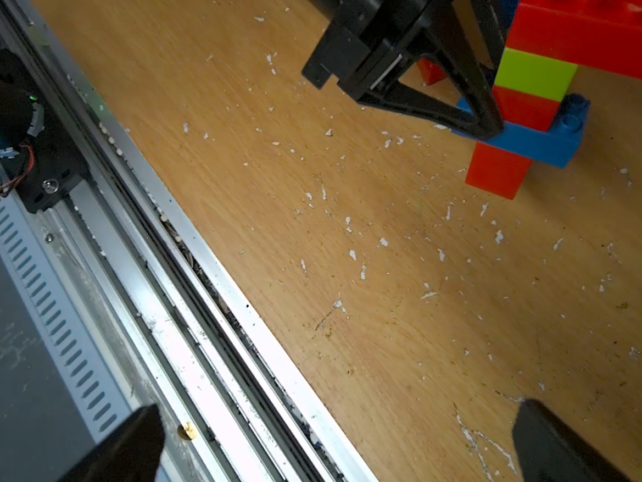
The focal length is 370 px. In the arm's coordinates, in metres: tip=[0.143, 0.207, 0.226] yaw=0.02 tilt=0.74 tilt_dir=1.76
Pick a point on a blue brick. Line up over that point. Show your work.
Blue brick: at (551, 145)
Spot straight below the gripper: (370, 351)
Error right in the image ≈ 0.107 m
Error up in the image ≈ 0.113 m
Image right, in the arm's axes = (cos(yaw), sin(yaw)) = (cos(0.02), sin(0.02)) = (1.000, 0.020)
Image up, in the arm's axes = (-sin(yaw), cos(yaw)) = (-0.020, 1.000)
Move = error right · image right + error up · image up = 0.107 · (1.000, 0.020) + 0.113 · (-0.020, 1.000) = (0.105, 0.115) m
New position = tip + move = (0.143, 0.207) + (0.105, 0.115) = (0.248, 0.322) m
Length of the move = √(0.105² + 0.115²) = 0.156 m
Lined up to begin with (within 0.02 m)? 0.156 ≥ 0.02, so no
